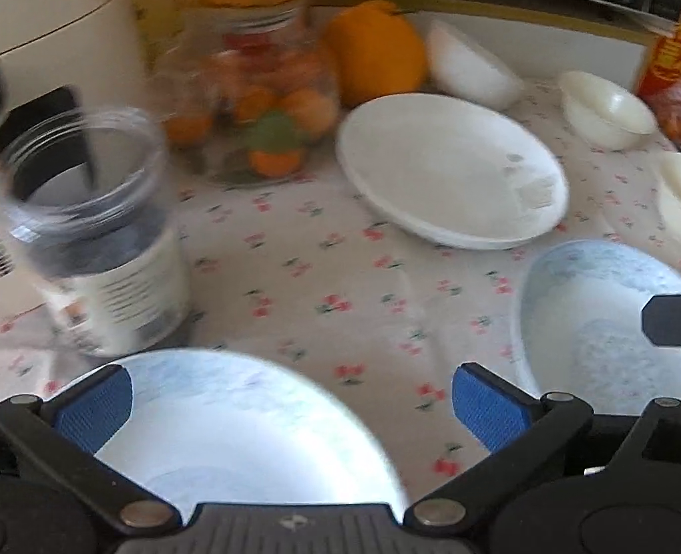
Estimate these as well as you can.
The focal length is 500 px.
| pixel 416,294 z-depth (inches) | 11.5 |
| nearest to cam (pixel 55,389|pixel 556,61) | pixel 55,389 |
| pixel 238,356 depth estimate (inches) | 8.5 |
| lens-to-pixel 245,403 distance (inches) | 8.6 |
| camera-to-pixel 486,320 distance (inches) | 11.2 |
